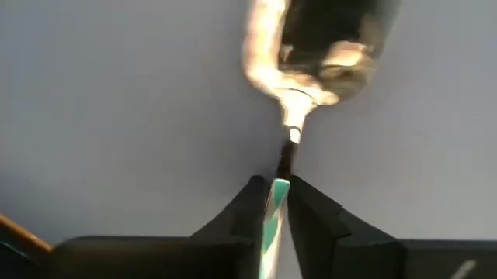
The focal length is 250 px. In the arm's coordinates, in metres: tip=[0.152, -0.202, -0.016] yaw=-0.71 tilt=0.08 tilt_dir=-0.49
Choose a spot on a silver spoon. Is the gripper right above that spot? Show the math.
Silver spoon: at (311, 53)
Going straight down, the gripper lands at: (273, 185)
Gap right in the image ≈ 0.007 m
Gap up in the image ≈ 0.055 m
Image right, in the arm's axes = (cos(yaw), sin(yaw)) = (cos(-0.71), sin(-0.71)) = (0.758, -0.652)
Image up, in the arm's axes = (-sin(yaw), cos(yaw)) = (0.652, 0.758)
Move = gap right × image right + gap up × image up = 0.007 × (0.758, -0.652) + 0.055 × (0.652, 0.758) = (0.041, 0.037) m
Goal = tip + move = (0.152, -0.202) + (0.041, 0.037) = (0.193, -0.165) m
Distance to move = √(0.041² + 0.037²) = 0.055 m
Lined up (within 0.02 m)? 0.055 ≥ 0.02, so no
